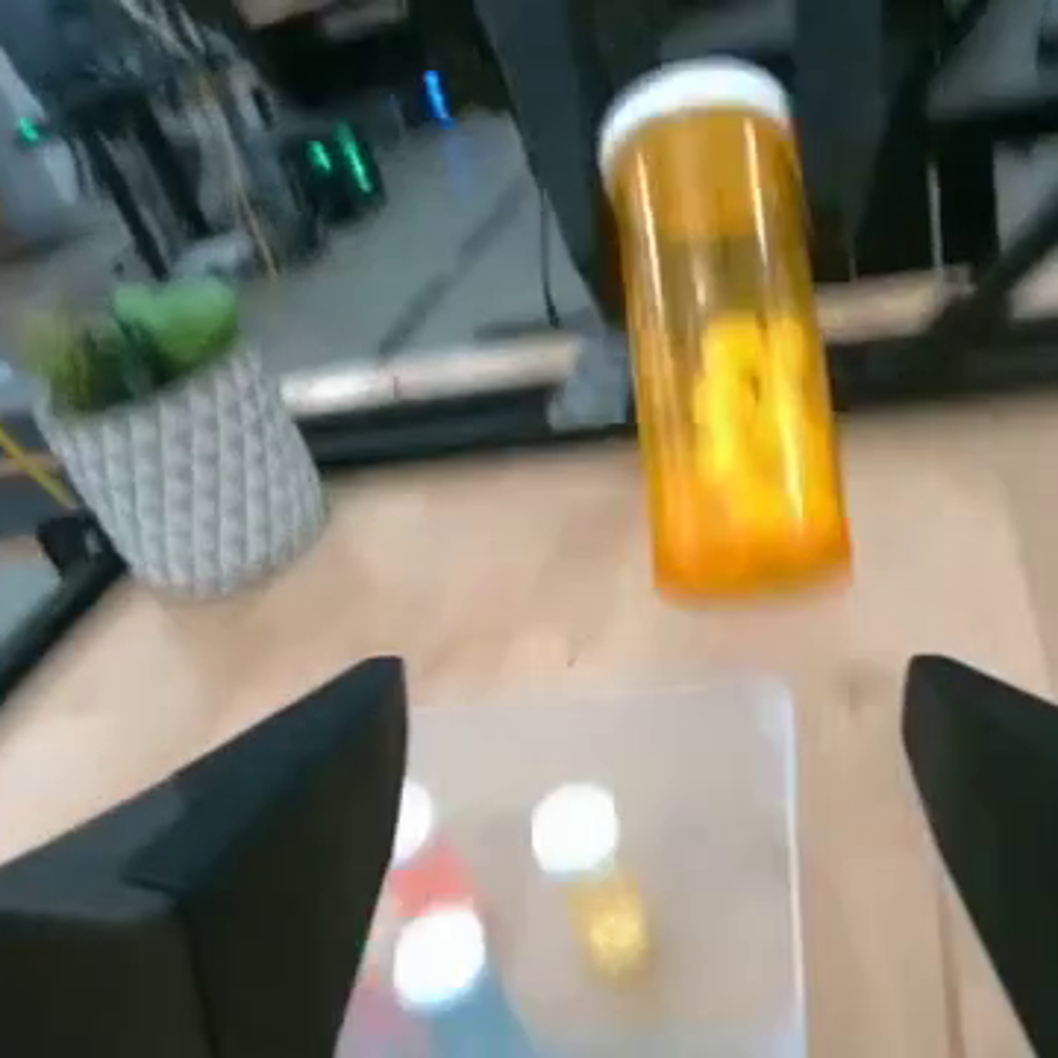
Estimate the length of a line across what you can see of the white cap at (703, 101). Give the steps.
Physical size ≈ 2.3 cm
Opposite edges: (599, 129), (778, 81)
Size in the image = √((778 − 599)² + (129 − 81)²) = 185 px
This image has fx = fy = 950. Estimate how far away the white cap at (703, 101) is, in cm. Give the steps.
Depth = focal length × physical size ÷ size in the image = 950 × 2.3 ÷ 185 = 11.8 cm
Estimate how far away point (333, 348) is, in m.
3.418
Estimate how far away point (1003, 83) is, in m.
0.790
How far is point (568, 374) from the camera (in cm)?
64.5
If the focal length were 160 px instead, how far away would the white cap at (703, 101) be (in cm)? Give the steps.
Depth = focal length × physical size ÷ size in the image = 160 × 2.3 ÷ 185 = 2.0 cm
